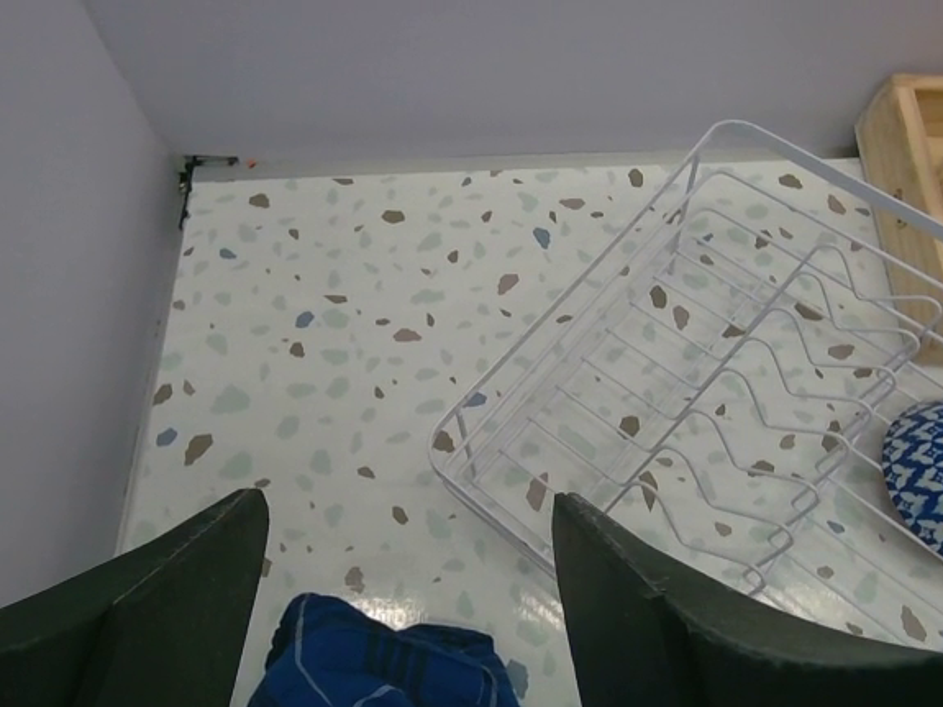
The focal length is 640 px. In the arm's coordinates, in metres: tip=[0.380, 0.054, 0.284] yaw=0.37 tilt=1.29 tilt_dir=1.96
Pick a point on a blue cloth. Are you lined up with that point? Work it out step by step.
Blue cloth: pixel (386, 697)
Going straight down, the gripper lands at: (448, 625)
Gap right in the picture ≈ -0.024 m
Gap up in the picture ≈ -0.040 m
Picture right, in the arm's axes = (cos(yaw), sin(yaw)) = (cos(0.37), sin(0.37)) = (0.932, 0.362)
Picture up, in the arm's axes = (-sin(yaw), cos(yaw)) = (-0.362, 0.932)
Move = gap right × picture right + gap up × picture up = -0.024 × (0.932, 0.362) + (-0.040) × (-0.362, 0.932) = (-0.008, -0.046) m
New position = tip + move = (0.380, 0.054) + (-0.008, -0.046) = (0.372, 0.008) m
Length of the move = √((-0.008)² + (-0.046)²) = 0.047 m
Lined up (within 0.02 m)? 0.047 ≥ 0.02, so no
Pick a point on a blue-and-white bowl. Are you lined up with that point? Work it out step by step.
Blue-and-white bowl: pixel (925, 476)
Going straight down, the gripper lands at: (448, 625)
Gap right in the picture ≈ 0.283 m
Gap up in the picture ≈ 0.077 m
Picture right, in the arm's axes = (cos(yaw), sin(yaw)) = (cos(0.37), sin(0.37)) = (0.932, 0.362)
Picture up, in the arm's axes = (-sin(yaw), cos(yaw)) = (-0.362, 0.932)
Move = gap right × picture right + gap up × picture up = 0.283 × (0.932, 0.362) + 0.077 × (-0.362, 0.932) = (0.236, 0.174) m
New position = tip + move = (0.380, 0.054) + (0.236, 0.174) = (0.616, 0.228) m
Length of the move = √(0.236² + 0.174²) = 0.293 m
Lined up (within 0.02 m)? 0.293 ≥ 0.02, so no
